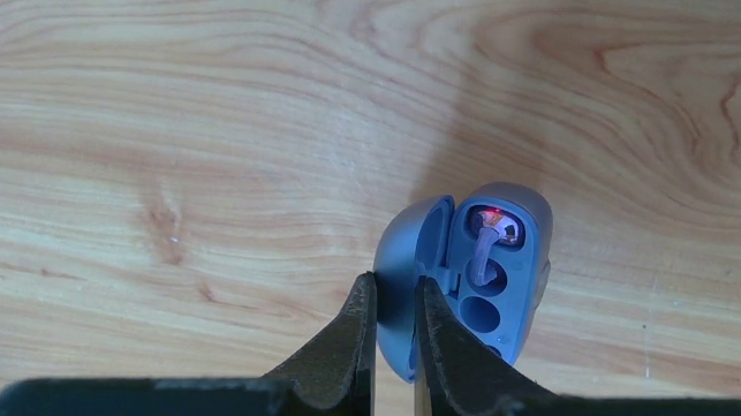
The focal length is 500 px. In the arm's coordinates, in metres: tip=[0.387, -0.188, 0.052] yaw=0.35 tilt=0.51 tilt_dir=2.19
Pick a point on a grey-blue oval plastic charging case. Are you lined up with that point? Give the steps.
Grey-blue oval plastic charging case: at (425, 248)
Going straight down, the gripper lands at: (414, 236)
Gap right in the image ≈ 0.008 m
Gap up in the image ≈ 0.016 m, after correcting for the viewing angle (in raw pixels, the point is below the landing spot)
Image right, in the arm's axes = (cos(yaw), sin(yaw)) = (cos(0.35), sin(0.35)) = (0.939, 0.343)
Image up, in the arm's axes = (-sin(yaw), cos(yaw)) = (-0.343, 0.939)
Move = gap right · image right + gap up · image up = 0.008 · (0.939, 0.343) + 0.016 · (-0.343, 0.939) = (0.002, 0.018) m
Target = tip + move = (0.387, -0.188) + (0.002, 0.018) = (0.389, -0.170) m
Length of the move = √(0.002² + 0.018²) = 0.018 m
Lined up (within 0.02 m)? 0.018 < 0.02, so yes
